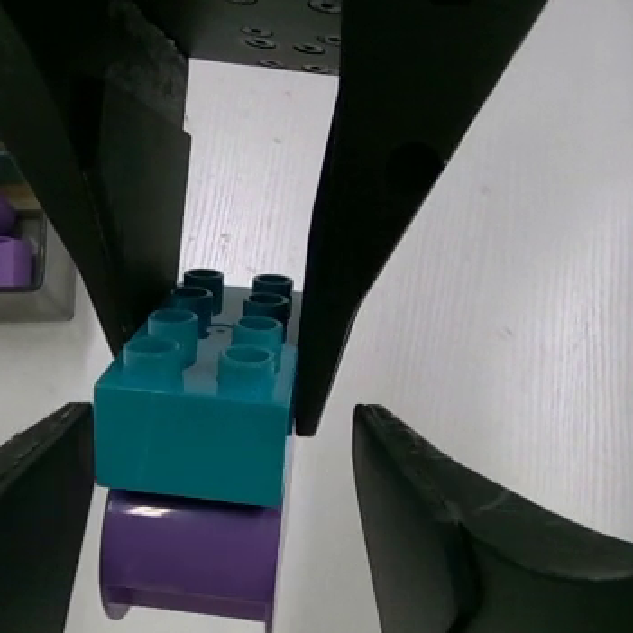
How far is it from the fingertips to the teal lego seen at (192, 404)? (Unit: centimetres) Just the number. 3.7
What depth would a depth sensor at the camera report for the purple lego seen at (175, 552)? (Unit: centimetres) Just the number. 12.4
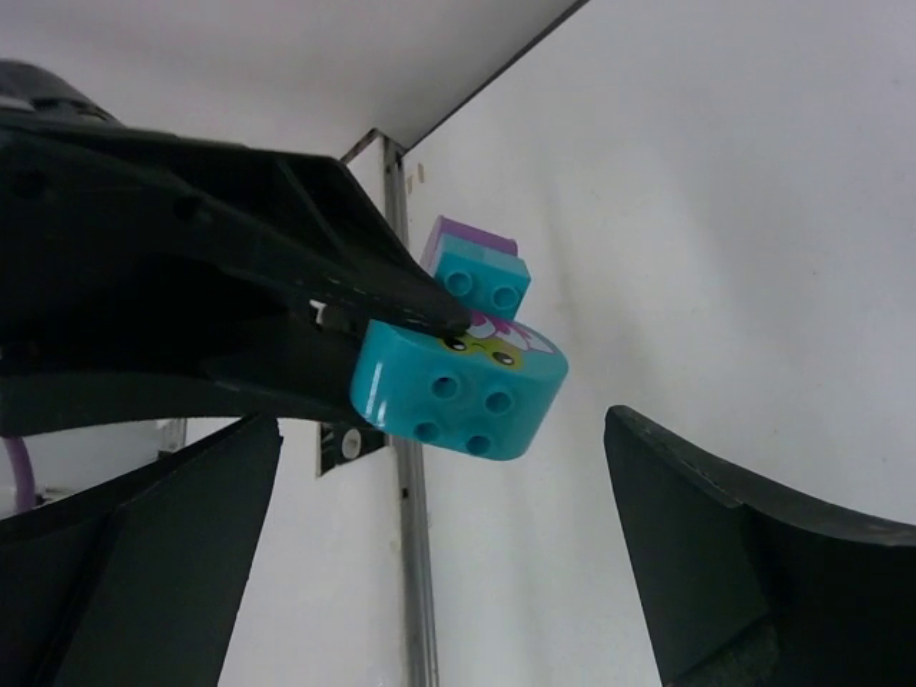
How far is it from the fingertips to the purple lego? (Unit: centimetres) Just the number. 9.1
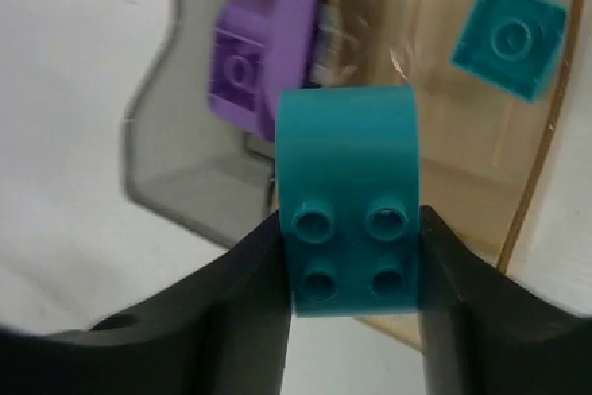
How far is it from the fingertips to the purple lego seen at (266, 34)? (Unit: centimetres) Just the number. 10.4
